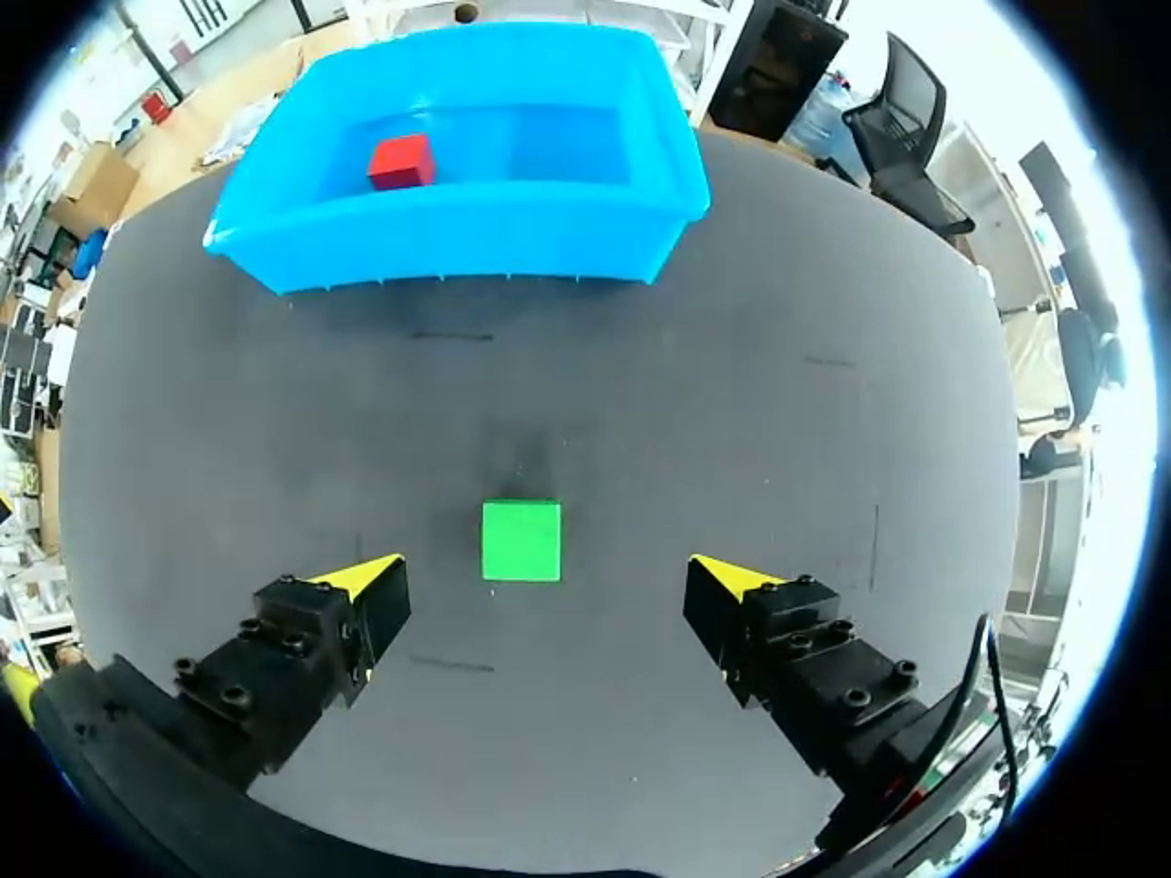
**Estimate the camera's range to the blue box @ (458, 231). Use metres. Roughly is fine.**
Approximately 0.14 m.

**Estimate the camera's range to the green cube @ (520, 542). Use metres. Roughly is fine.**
Approximately 0.14 m.

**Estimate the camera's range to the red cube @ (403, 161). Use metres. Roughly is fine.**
Approximately 0.15 m.

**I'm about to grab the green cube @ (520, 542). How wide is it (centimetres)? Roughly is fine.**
Somewhere near 3 cm.

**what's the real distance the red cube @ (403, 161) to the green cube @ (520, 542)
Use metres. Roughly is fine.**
I'd say 0.19 m.

